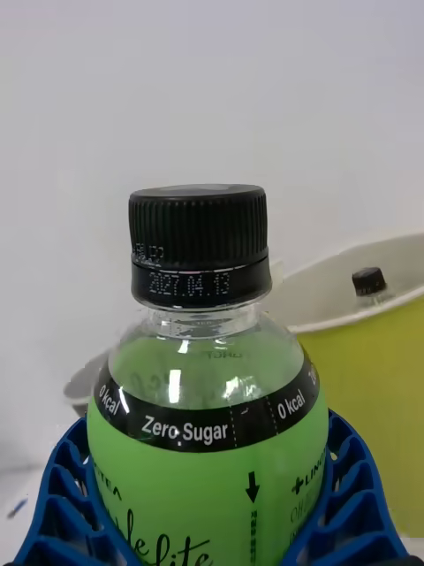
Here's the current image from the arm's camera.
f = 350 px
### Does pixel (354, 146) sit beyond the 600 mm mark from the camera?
no

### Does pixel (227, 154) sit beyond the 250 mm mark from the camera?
yes

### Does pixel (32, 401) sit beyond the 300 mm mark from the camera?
yes

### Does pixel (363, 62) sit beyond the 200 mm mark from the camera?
yes

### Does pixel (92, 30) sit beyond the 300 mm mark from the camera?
yes

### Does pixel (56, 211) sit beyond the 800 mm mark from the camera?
no

